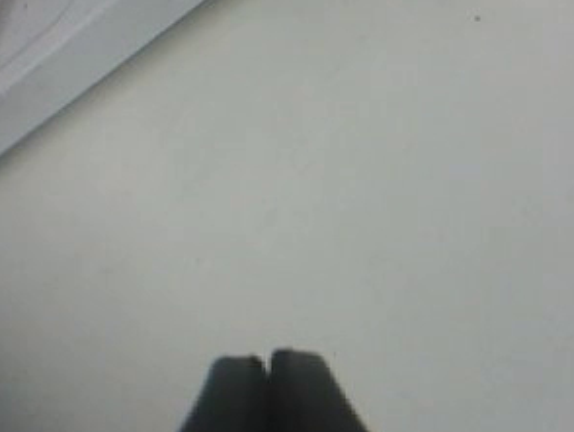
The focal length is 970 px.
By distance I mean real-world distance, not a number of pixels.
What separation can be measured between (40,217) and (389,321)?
0.15 meters

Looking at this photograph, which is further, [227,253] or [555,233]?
[227,253]

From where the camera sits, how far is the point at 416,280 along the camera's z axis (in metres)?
0.28

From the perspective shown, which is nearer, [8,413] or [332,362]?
[332,362]

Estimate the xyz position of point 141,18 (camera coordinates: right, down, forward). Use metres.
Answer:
(-0.044, -0.060, 0.292)

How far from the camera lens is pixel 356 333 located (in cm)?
28.6

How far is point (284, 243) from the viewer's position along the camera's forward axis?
302 millimetres

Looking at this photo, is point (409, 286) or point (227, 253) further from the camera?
point (227, 253)

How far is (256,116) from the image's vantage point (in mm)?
309

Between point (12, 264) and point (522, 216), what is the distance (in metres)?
0.20

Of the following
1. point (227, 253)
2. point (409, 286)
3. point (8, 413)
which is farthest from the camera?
point (8, 413)

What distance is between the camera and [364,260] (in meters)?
0.28

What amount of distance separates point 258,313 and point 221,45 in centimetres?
8.8

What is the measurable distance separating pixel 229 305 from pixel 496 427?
3.70 inches

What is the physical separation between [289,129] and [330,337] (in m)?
0.06

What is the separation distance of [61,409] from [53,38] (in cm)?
13.9

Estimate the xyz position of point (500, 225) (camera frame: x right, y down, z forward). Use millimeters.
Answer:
(57, 2, 261)

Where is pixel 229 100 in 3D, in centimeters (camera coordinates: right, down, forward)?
(-1.9, -3.7, 31.5)

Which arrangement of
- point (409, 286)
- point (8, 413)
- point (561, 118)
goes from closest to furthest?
point (561, 118), point (409, 286), point (8, 413)

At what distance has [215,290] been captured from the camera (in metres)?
0.32

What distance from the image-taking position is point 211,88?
0.32 metres

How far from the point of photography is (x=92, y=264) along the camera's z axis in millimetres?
349

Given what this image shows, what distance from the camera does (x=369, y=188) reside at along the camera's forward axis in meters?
0.28
